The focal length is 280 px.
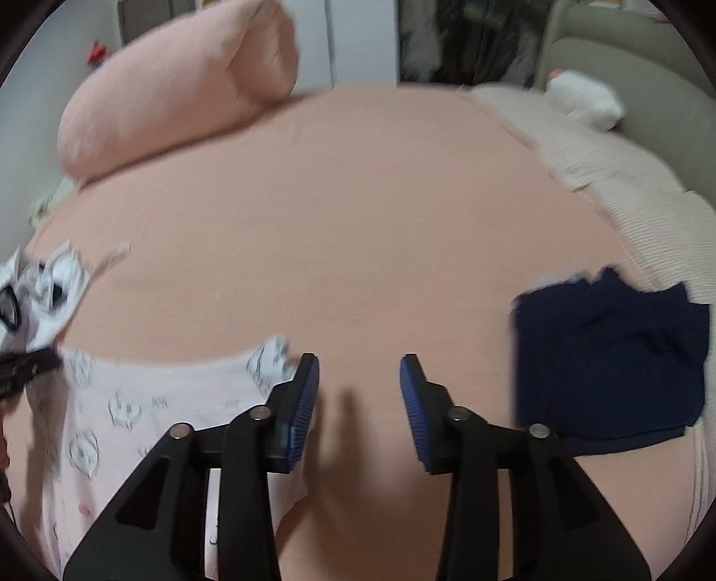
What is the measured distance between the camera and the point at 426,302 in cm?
19.7

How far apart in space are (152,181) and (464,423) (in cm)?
64.8

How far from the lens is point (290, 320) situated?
0.196m

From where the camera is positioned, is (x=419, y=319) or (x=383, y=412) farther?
(x=419, y=319)

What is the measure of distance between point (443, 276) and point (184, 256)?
0.260 metres

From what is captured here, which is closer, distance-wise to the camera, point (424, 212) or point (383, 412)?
point (383, 412)

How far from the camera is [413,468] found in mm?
127

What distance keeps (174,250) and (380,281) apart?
0.237 m

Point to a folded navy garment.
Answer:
[609, 358]

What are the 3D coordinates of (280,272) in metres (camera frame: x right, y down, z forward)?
(-0.063, -0.017, 0.227)

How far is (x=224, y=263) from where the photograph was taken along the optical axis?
0.243 meters

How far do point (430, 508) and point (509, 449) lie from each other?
0.271 ft

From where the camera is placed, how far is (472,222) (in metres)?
0.252

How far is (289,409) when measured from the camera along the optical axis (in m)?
0.085

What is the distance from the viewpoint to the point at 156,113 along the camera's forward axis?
388 mm

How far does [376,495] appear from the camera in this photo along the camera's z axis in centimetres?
11.9

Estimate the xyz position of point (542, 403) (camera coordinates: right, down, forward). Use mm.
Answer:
(112, 66, 128)

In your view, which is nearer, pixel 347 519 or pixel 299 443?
pixel 299 443
